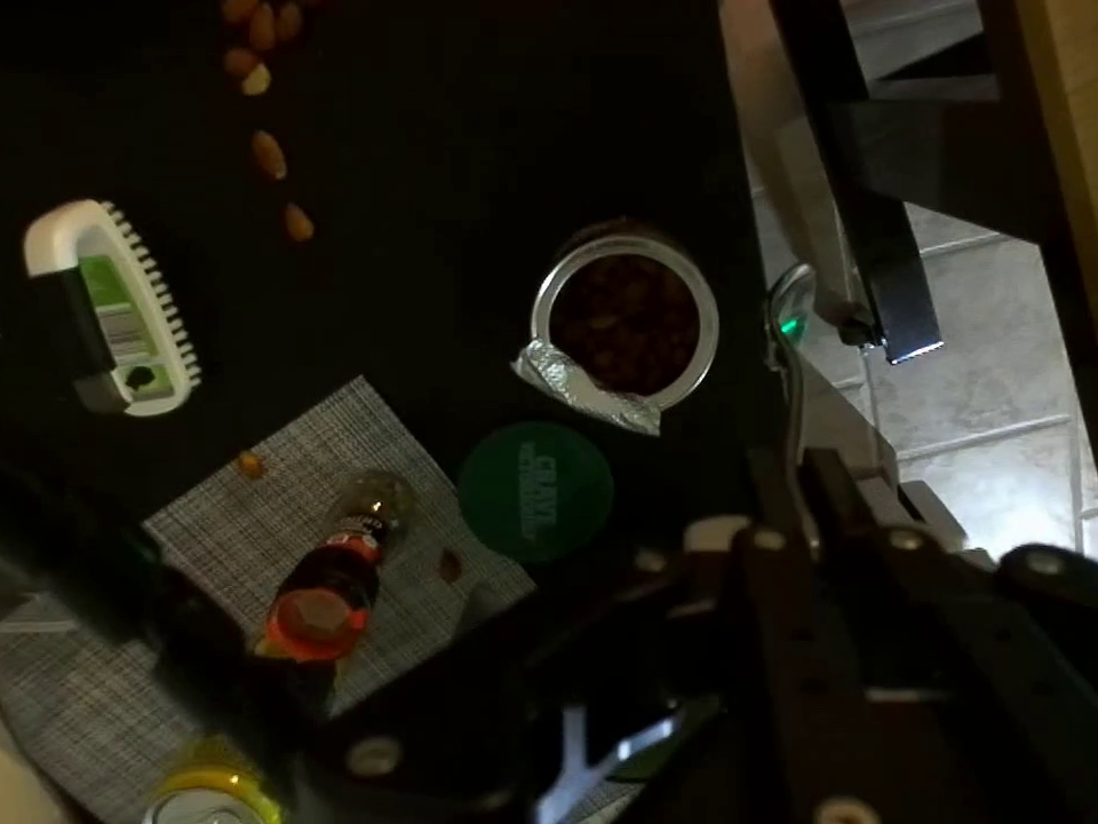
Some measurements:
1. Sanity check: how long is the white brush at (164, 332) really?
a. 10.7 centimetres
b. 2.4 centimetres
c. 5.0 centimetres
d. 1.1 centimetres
a
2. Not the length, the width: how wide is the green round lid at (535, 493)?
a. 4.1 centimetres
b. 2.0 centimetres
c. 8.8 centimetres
c
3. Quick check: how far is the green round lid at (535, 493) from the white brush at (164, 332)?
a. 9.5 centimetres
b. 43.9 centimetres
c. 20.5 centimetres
c
